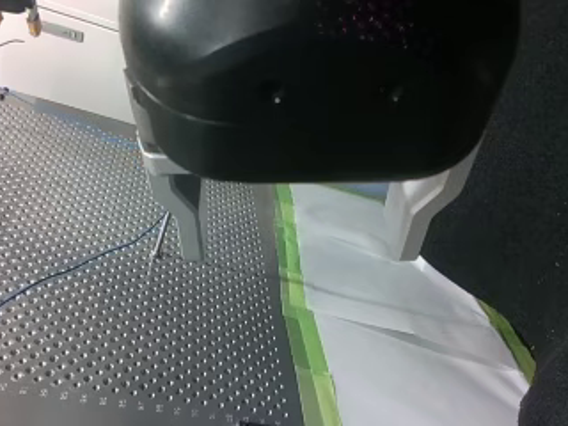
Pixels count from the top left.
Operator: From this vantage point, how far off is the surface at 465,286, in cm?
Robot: 107.4 cm
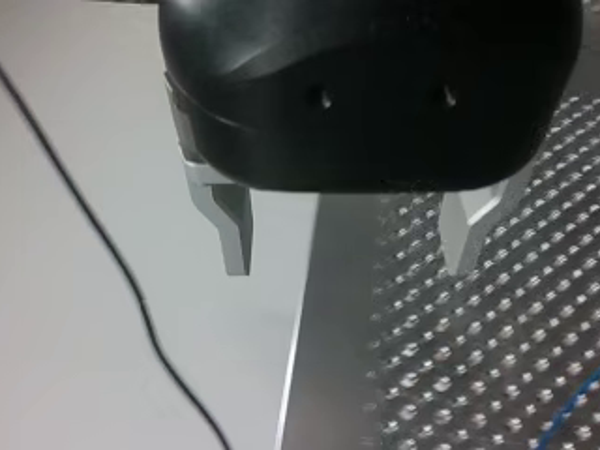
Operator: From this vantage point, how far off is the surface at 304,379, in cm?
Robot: 34.8 cm
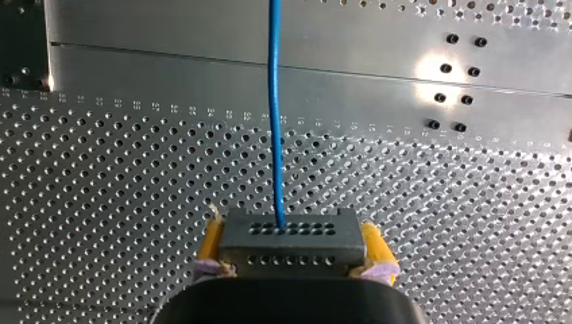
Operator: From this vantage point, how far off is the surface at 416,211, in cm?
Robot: 48.7 cm
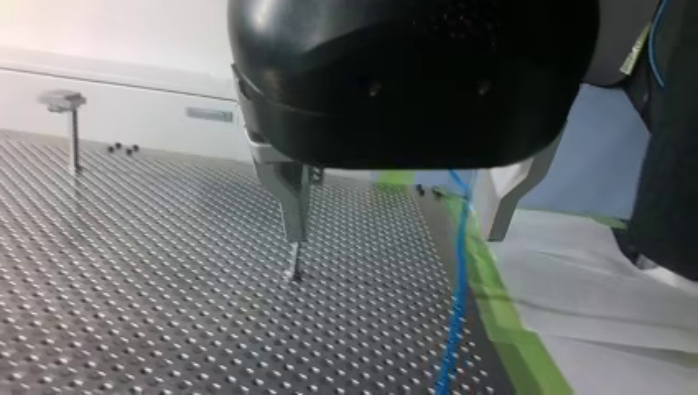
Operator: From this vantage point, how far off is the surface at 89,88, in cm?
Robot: 127.5 cm
